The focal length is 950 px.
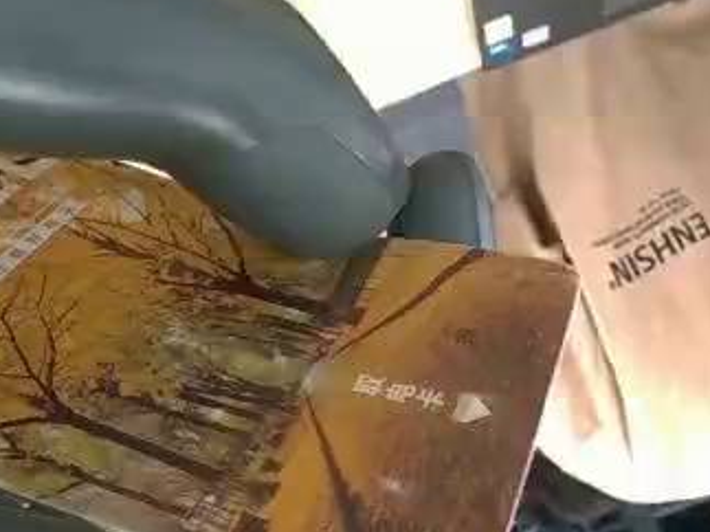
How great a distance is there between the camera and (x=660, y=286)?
2.479 feet

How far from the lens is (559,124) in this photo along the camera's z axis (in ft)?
2.706

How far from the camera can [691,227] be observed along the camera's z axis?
0.753 m

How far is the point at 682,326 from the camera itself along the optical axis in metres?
0.743

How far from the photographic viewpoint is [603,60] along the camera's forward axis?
2.706 ft

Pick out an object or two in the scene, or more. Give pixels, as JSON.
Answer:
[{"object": "card", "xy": [181, 405]}]

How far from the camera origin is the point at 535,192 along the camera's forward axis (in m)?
0.827

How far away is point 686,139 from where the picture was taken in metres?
0.774
